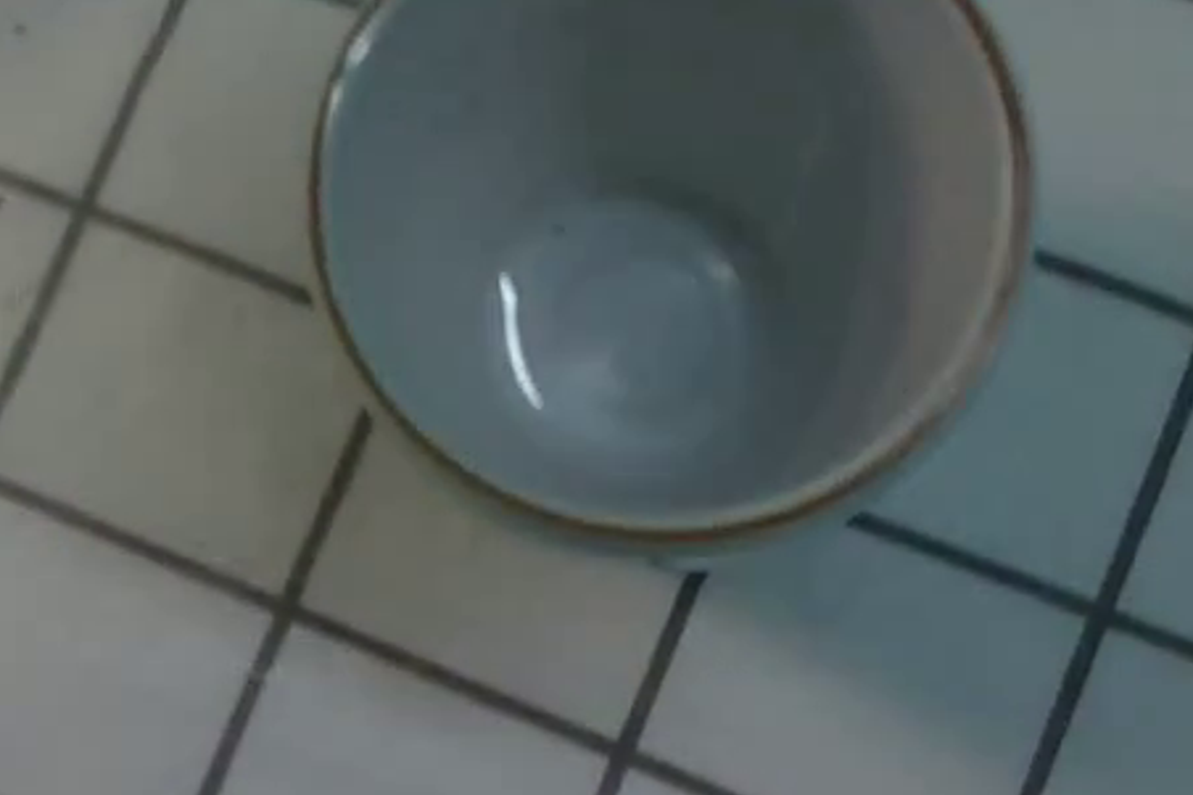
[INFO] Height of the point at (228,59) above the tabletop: 0 cm.
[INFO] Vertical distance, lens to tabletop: 32 cm.
